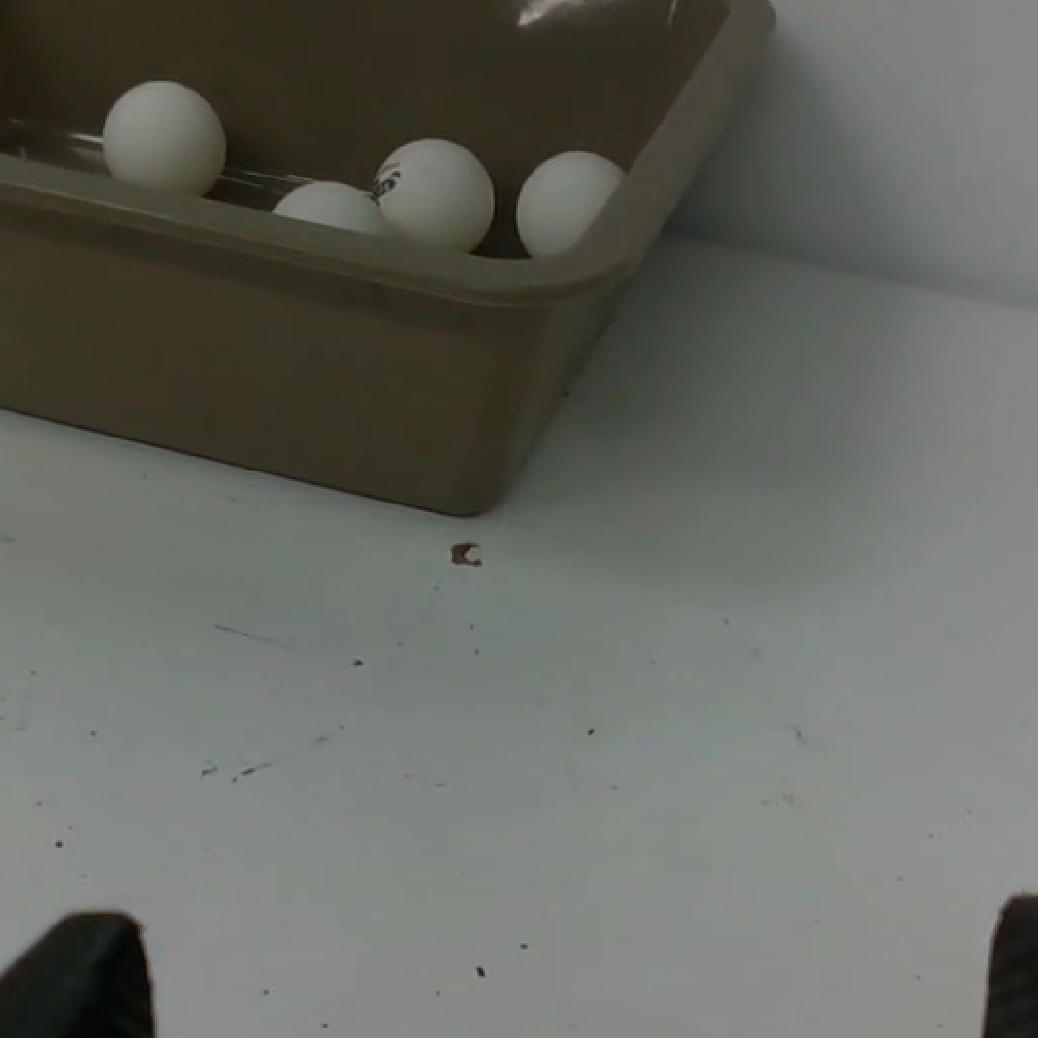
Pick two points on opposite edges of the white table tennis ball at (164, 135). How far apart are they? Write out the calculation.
Actual size ≈ 4.0 cm
Edges: (105, 121), (226, 151)
Size in pixels = sqrt((226 - 105)^2 + (151 - 121)^2) = 125 px
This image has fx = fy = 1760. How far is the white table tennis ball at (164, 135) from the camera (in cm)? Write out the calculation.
Depth = focal length * actual size / size in pixels = 1760 * 4.0 / 125 = 56.3 cm
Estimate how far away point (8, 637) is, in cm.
42.7
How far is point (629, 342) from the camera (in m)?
0.56
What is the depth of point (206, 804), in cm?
38.9
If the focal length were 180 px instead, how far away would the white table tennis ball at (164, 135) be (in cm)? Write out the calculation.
Depth = focal length * actual size / size in pixels = 180 * 4.0 / 125 = 5.8 cm
